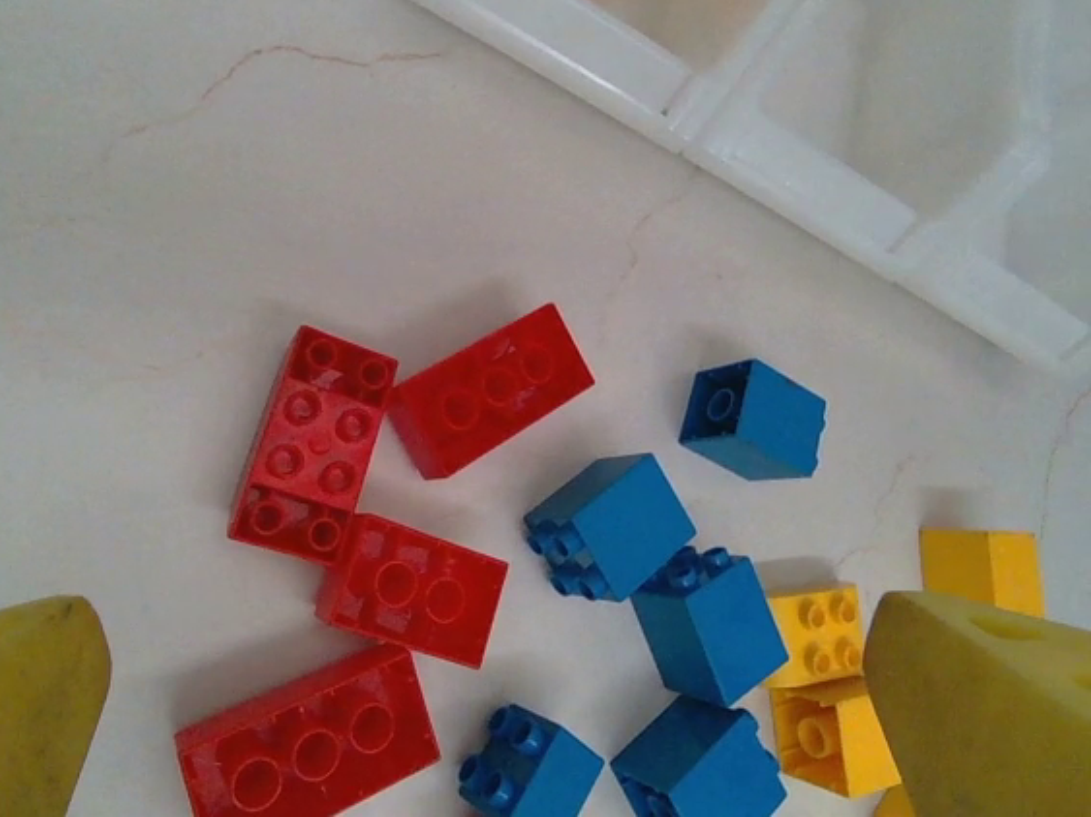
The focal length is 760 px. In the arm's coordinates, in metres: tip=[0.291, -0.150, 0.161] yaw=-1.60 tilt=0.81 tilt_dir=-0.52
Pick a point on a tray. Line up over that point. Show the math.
Tray: pixel (688, 88)
Spot straight below the gripper: (260, 583)
Gap right in the image ≈ 0.135 m
Gap up in the image ≈ 0.172 m
Image right, in the arm's axes = (cos(yaw), sin(yaw)) = (cos(-1.60), sin(-1.60)) = (-0.029, -1.000)
Image up, in the arm's axes = (-sin(yaw), cos(yaw)) = (1.000, -0.029)
Move = gap right · image right + gap up · image up = 0.135 · (-0.029, -1.000) + 0.172 · (1.000, -0.029) = (0.168, -0.140) m
New position = tip + move = (0.291, -0.150) + (0.168, -0.140) = (0.459, -0.290) m
Length of the move = √(0.168² + (-0.140)²) = 0.219 m
Lined up to begin with (within 0.02 m)? 0.219 ≥ 0.02, so no
